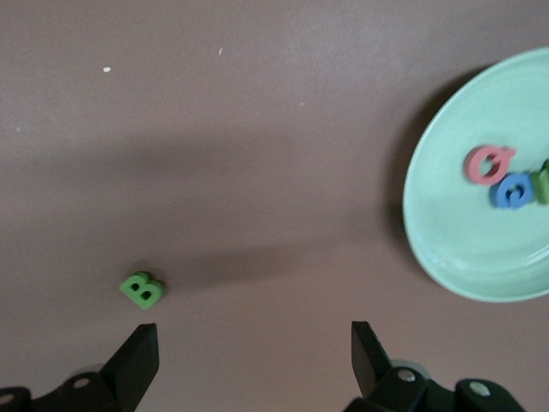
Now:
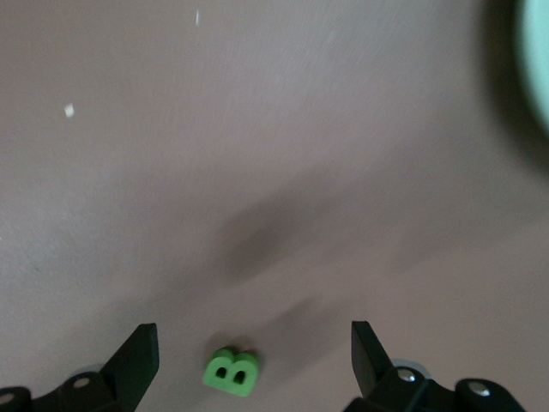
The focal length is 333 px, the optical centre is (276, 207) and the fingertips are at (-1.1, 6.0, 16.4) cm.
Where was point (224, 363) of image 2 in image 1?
[139, 281]
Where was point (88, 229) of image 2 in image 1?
[84, 152]
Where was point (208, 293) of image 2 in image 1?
[149, 230]
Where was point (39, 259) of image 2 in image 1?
[40, 157]
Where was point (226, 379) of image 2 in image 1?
[136, 293]
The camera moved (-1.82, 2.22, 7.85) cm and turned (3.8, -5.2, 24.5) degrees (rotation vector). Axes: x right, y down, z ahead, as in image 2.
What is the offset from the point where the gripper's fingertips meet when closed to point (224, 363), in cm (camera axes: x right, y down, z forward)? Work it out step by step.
In image 1: (139, 281)
Lens distortion: small
With the camera's turn undone = (139, 281) rotated by (-3.8, 5.2, -24.5) degrees = (217, 346)
Parallax in y = 346 − 363 = -17 px
Pixels from centre = 346 − 207 = 139 px
Depth = (focal length × move down − pixels from centre × move ahead) / parallax = (333 × 2.22 − 139 × 7.85) / (-17) = (739.26 − 1091.15) / (-17) = -351.89 / (-17) = 20.7 cm
Right of the camera = (x − centre x) × depth / focal length = (224 − 276) × 20.7 / 333 = -3.2 cm
Down from the camera = (y − centre y) × depth / focal length = (363 − 207) × 20.7 / 333 = 9.7 cm
From the fingertips = (right, down, depth) − fingertips = (-3.2, 9.7, 20.7) − (-1.1, 6.0, 16.4) = (-2.1, 3.7, 4.3) cm
Is that point where the fingertips would close? no
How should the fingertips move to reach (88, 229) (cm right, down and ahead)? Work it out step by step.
In image 1: (84, 152)
Lens distortion: small
With the camera's turn undone = (84, 152) rotated by (-3.8, 5.2, -24.5) degrees = (121, 250)
Parallax in x = 121 − 88 = 33 px
Pixels from centre = 121 − 276 = -155 px
Depth = (focal length × move right − pixels from centre × move ahead) / parallax = (333 × (-1.82) − (-155) × 7.85) / 33 = (-606.06 − (-1216.75)) / 33 = 610.69 / 33 = 18.5 cm
Right of the camera = (x − centre x) × depth / focal length = (88 − 276) × 18.5 / 333 = -10.4 cm
Down from the camera = (y − centre y) × depth / focal length = (229 − 207) × 18.5 / 333 = 1.2 cm
From the fingertips = (right, down, depth) − fingertips = (-10.4, 1.2, 18.5) − (-1.1, 6.0, 16.4) = (-9.3, -4.8, 2.1) cm
Is that point where the fingertips would close? no
